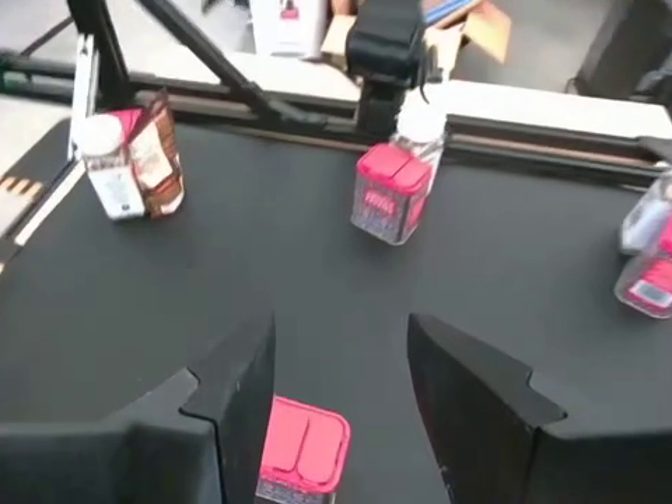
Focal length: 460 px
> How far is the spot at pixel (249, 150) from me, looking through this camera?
about 58.1 cm
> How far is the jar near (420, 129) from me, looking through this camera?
about 44.9 cm
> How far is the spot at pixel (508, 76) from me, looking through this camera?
about 212.1 cm
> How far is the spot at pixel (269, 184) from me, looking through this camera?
about 54.4 cm
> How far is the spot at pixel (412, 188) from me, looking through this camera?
about 43.3 cm
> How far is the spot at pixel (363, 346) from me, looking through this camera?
about 41.5 cm
